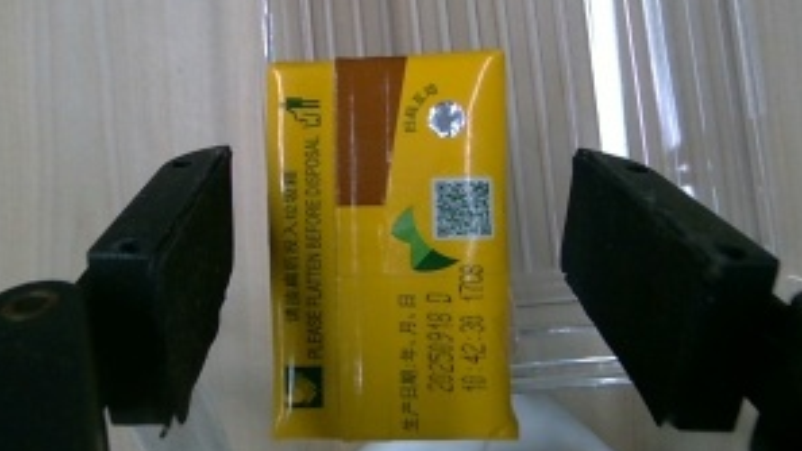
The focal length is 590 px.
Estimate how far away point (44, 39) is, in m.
0.222
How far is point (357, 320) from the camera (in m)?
0.095
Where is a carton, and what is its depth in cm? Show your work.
Pixel: (392, 236)
Endpoints: (271, 250), (506, 244)
Size in pixels = sqrt((506 - 271)^2 + (250 - 244)^2) = 235 px
Real size: about 3.8 cm
Depth = focal length * real size / size in pixels = 590 * 3.8 / 235 = 9.5 cm
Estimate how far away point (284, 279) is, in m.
0.097
